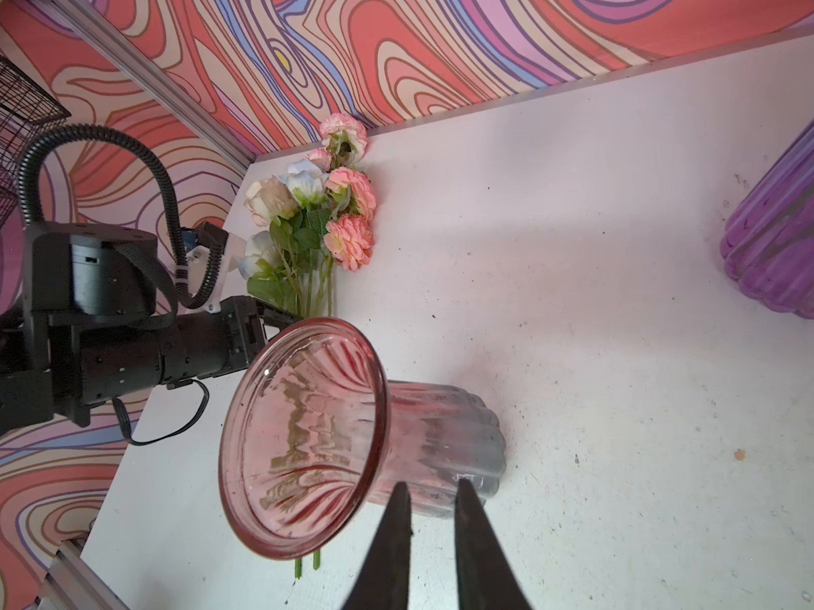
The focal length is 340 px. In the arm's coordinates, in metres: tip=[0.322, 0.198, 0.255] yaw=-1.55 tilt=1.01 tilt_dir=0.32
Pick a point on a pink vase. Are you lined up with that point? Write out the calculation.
Pink vase: at (329, 433)
Going straight down, the gripper lands at: (545, 492)
Offset right in the image ≈ -0.094 m
Offset up in the image ≈ 0.031 m
Image right, in the arm's axes = (cos(yaw), sin(yaw)) = (cos(-1.55), sin(-1.55)) = (0.021, -1.000)
Image up, in the arm's axes = (-sin(yaw), cos(yaw)) = (1.000, 0.021)
Move = offset right × image right + offset up × image up = -0.094 × (0.021, -1.000) + 0.031 × (1.000, 0.021) = (0.029, 0.095) m
Goal = tip + move = (0.322, 0.198) + (0.029, 0.095) = (0.351, 0.293) m
Length of the move = √(0.029² + 0.095²) = 0.099 m
Lined up (within 0.02 m)? 0.099 ≥ 0.02, so no
